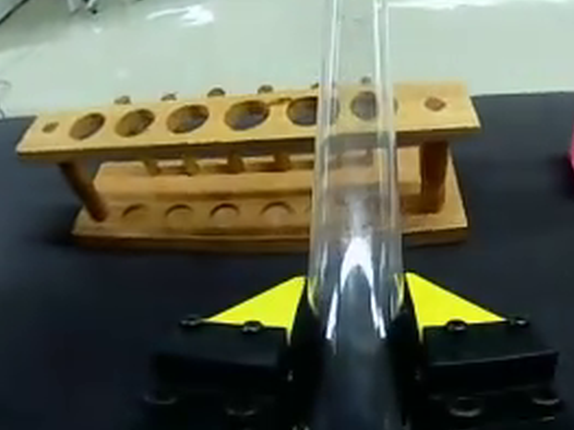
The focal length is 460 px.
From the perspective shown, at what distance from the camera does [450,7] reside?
199.2cm

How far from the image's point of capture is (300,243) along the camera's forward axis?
0.26 metres

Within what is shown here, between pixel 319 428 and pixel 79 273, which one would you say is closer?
pixel 319 428

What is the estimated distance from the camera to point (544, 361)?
0.07m

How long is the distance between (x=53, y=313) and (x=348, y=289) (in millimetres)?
220

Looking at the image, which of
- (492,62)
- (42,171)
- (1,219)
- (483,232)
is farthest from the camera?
(492,62)

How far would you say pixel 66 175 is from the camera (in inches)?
9.82

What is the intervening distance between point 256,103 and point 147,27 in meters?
2.39

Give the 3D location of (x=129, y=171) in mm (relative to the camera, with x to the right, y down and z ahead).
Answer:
(-109, -26, 306)

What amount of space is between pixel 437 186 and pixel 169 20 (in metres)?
2.42

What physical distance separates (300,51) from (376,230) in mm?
1922

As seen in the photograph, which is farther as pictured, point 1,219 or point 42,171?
point 42,171

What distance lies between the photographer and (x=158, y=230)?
10.63 inches

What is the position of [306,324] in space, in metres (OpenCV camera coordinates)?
(0.004, 0.024, 0.100)

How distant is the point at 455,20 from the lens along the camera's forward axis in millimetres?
1905

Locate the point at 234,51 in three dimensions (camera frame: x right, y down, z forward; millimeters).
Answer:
(-250, -721, 1975)

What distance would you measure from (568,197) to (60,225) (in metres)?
0.34

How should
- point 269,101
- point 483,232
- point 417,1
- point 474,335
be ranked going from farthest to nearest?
point 417,1 > point 483,232 > point 269,101 > point 474,335

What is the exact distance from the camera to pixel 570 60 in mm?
1595

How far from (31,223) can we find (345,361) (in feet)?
0.94

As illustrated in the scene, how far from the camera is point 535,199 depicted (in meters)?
0.25

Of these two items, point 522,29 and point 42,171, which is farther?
point 522,29

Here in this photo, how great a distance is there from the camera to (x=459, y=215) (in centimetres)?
24.1
